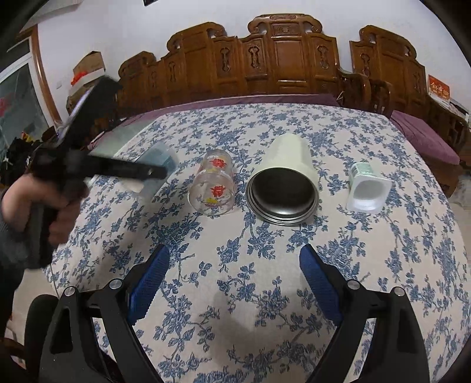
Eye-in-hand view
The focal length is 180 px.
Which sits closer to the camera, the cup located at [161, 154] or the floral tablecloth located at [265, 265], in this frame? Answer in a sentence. The floral tablecloth is closer to the camera.
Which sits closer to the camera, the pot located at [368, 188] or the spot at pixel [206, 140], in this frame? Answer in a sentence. The pot located at [368, 188] is closer to the camera.
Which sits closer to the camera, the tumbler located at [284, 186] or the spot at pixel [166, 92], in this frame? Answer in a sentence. The tumbler located at [284, 186] is closer to the camera.
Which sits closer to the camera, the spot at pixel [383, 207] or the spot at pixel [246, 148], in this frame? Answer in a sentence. The spot at pixel [383, 207] is closer to the camera.
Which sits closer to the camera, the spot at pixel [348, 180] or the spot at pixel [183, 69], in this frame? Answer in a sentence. The spot at pixel [348, 180] is closer to the camera.
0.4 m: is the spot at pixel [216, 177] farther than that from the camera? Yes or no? no
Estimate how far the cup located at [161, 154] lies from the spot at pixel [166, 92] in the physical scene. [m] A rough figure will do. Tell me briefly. Best guess: 1.48 m.
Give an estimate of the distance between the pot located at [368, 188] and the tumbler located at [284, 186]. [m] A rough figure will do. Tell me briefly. Roughly 0.13 m in a straight line.
